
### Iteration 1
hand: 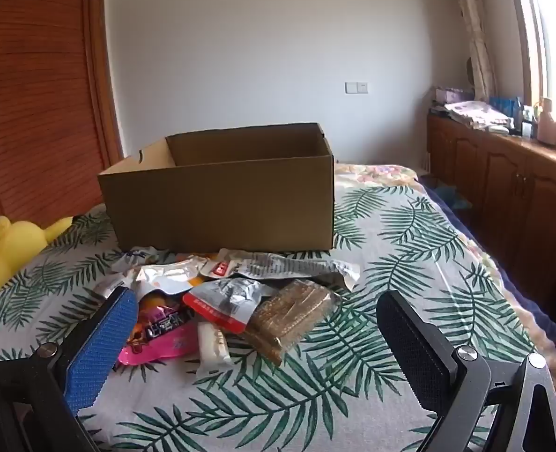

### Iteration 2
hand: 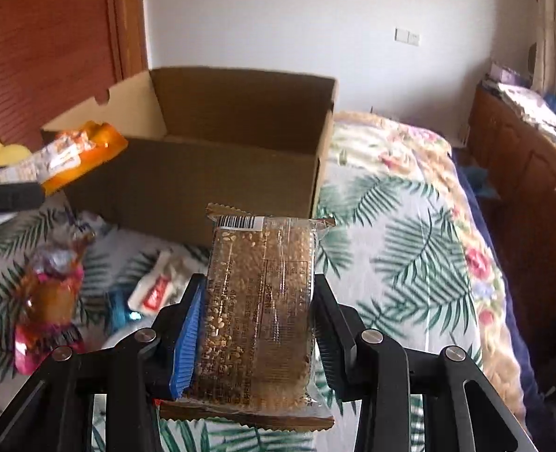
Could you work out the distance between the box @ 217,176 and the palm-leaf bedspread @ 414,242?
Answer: roughly 0.7 ft
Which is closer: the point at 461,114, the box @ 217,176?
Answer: the box @ 217,176
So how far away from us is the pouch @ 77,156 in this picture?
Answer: roughly 0.5 ft
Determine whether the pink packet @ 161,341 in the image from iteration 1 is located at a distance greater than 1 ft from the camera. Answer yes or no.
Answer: no
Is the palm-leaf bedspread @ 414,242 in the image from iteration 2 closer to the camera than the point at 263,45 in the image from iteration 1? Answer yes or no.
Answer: yes
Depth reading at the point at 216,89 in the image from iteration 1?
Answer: roughly 6.3 ft
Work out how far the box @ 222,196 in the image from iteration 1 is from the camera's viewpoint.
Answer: roughly 1.1 ft
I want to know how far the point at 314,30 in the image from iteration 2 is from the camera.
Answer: roughly 5.1 ft
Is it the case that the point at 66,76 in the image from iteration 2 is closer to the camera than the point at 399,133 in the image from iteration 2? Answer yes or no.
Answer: yes
